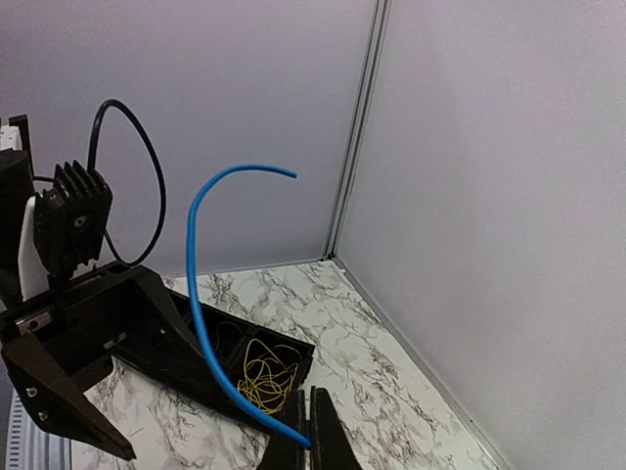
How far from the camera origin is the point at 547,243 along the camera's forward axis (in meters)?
0.440

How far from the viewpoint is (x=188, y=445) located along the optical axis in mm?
451

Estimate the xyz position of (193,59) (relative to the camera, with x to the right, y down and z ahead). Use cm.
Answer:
(-24.3, -37.6, 64.0)

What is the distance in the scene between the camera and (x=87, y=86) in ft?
1.858

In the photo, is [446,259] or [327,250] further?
[327,250]

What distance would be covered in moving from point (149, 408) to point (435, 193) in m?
0.690

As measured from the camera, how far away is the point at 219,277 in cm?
84.8

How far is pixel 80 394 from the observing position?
122 millimetres

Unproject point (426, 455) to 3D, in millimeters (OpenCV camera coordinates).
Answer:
(219, 401, 488)

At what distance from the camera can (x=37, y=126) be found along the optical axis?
54.8cm

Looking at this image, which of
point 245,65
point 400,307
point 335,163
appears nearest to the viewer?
point 245,65

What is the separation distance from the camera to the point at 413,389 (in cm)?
62.3

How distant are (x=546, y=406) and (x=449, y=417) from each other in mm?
203

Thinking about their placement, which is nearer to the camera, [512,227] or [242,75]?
[512,227]

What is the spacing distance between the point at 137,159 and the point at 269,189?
34.9cm

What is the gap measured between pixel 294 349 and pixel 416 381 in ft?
0.905

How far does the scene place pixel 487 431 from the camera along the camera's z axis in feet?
1.725

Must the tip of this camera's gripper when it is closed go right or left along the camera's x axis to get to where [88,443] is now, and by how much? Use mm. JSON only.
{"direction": "left", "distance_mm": 117}

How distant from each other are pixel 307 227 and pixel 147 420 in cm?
68.3

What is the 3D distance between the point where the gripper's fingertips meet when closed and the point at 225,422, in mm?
511

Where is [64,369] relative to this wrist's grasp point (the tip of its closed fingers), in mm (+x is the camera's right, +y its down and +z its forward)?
(-153, 34, 69)

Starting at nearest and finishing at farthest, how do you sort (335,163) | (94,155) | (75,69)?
(94,155) < (75,69) < (335,163)

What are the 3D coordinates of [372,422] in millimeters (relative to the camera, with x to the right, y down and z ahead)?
(123, 349, 546)

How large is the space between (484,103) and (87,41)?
793 mm

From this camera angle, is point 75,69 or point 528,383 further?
point 75,69

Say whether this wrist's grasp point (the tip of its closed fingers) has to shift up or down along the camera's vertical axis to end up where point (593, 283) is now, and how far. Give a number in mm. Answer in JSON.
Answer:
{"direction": "down", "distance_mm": 23}

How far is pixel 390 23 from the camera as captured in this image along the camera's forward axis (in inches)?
28.52
